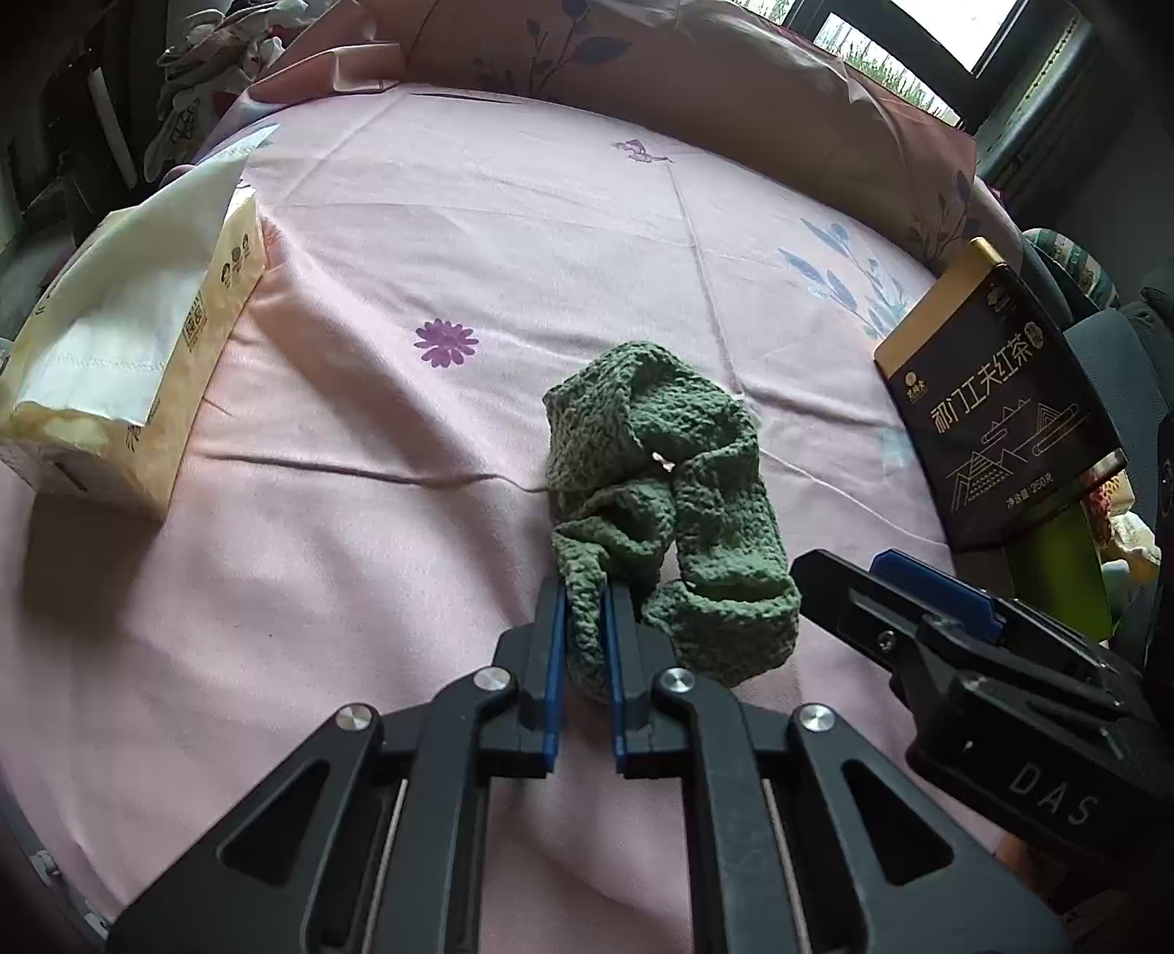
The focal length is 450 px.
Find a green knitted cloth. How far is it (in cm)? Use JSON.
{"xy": [654, 455], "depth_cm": 12.0}
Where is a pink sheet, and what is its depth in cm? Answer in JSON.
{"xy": [352, 538], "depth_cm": 12.0}
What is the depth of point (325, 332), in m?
0.139
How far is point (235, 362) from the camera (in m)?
0.132
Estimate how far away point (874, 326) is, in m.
0.289
